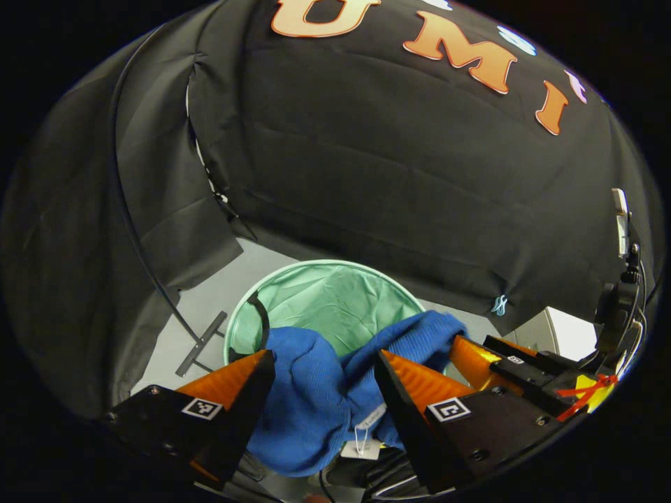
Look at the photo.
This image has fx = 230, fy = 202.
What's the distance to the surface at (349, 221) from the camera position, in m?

0.864m.

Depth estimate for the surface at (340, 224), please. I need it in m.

Approximately 0.886m.

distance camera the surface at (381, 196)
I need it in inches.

It's roughly 29.5in from the lens.

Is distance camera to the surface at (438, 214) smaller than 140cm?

Yep.

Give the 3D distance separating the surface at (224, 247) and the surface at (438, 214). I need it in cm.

roughly 91.8cm

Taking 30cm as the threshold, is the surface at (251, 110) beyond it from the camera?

Yep.

